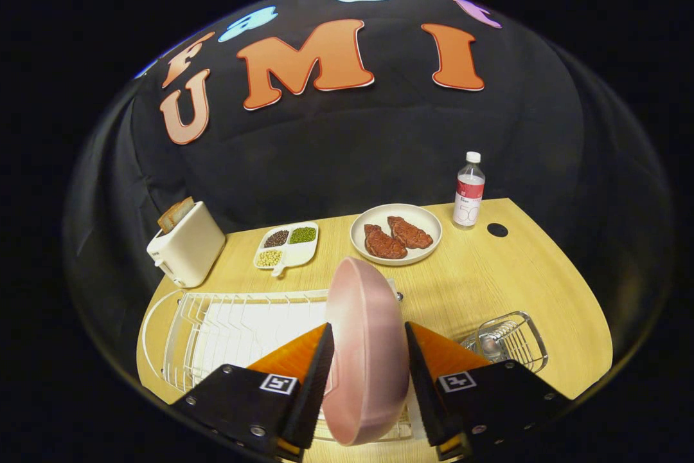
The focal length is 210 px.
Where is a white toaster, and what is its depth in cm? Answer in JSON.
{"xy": [196, 246], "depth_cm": 38.7}
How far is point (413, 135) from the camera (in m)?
0.464
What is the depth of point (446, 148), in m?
0.485
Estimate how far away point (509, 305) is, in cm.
26.5
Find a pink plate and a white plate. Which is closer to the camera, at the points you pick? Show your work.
Pink plate: at (367, 381), depth ≈ 7.2 cm
White plate: at (416, 214), depth ≈ 49.3 cm
Comparison: 7.2 < 49.3
Answer: pink plate
